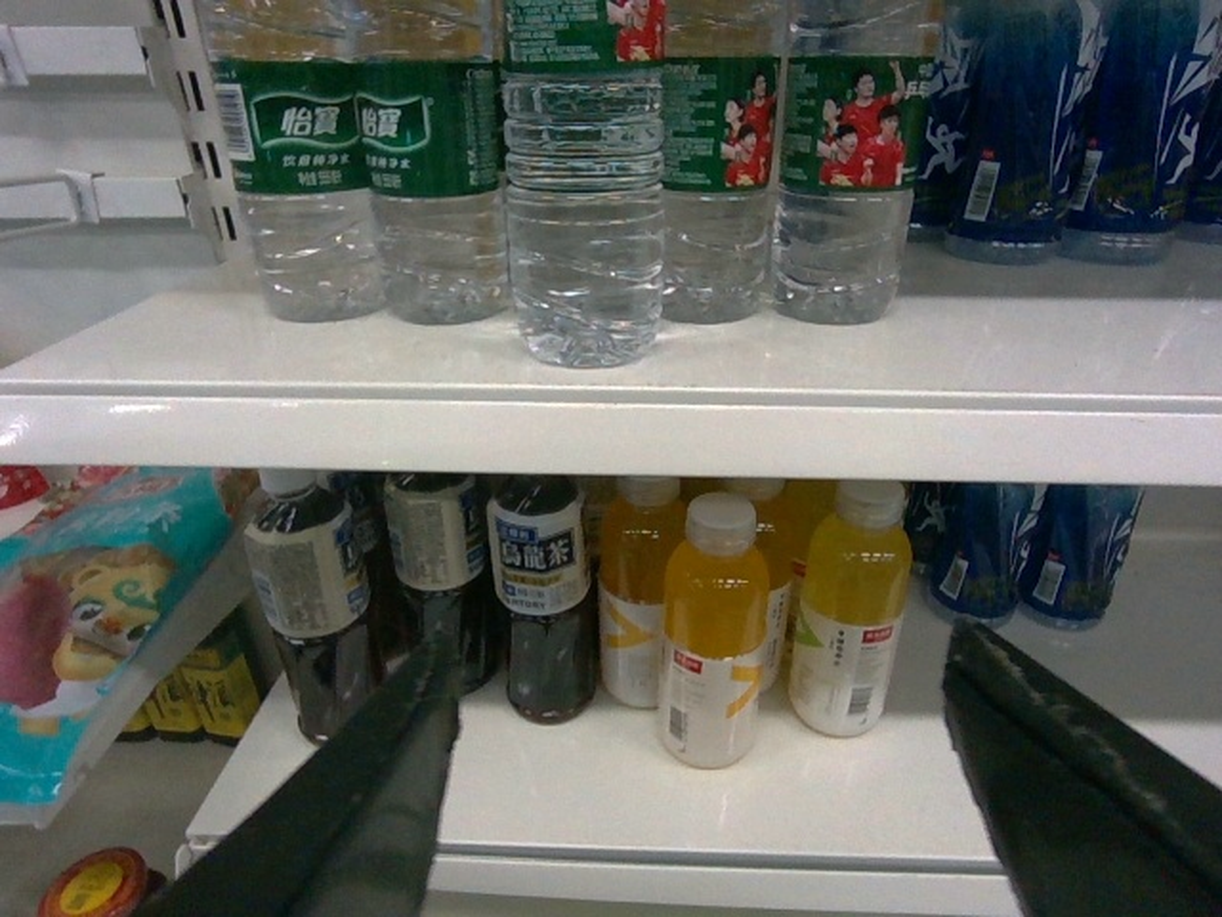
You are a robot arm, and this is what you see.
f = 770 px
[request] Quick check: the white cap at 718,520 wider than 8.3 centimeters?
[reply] No.
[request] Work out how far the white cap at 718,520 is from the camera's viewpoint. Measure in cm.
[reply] About 43.1 centimeters.
